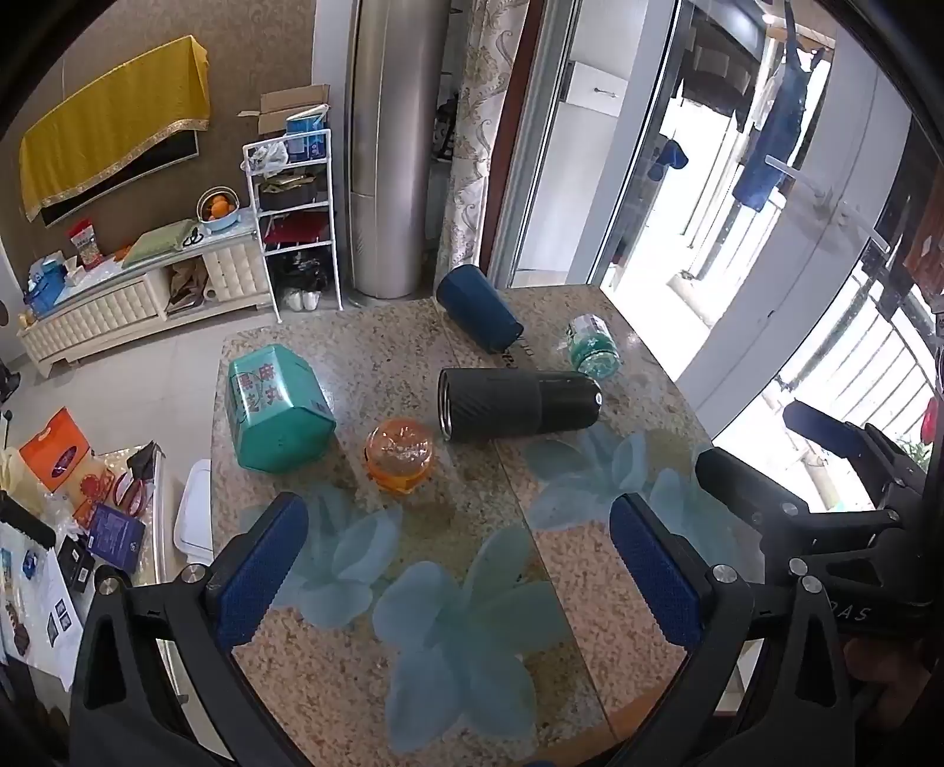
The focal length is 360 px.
Can I get the width of the dark blue cup?
A. 10.2 centimetres
B. 4.5 centimetres
C. 6.8 centimetres
C. 6.8 centimetres
The dark blue cup — how long is it?
A. 6.5 centimetres
B. 4.6 centimetres
C. 9.2 centimetres
D. 12.9 centimetres
D. 12.9 centimetres
Can you measure the dark blue cup located at (466, 297) to the teal box located at (280, 416)?
A. 9.6 centimetres
B. 49.5 centimetres
C. 16.5 centimetres
D. 28.6 centimetres
D. 28.6 centimetres
